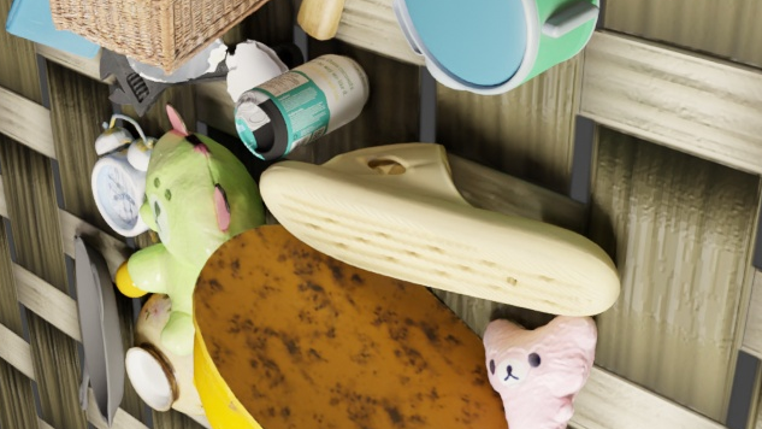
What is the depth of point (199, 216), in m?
0.92
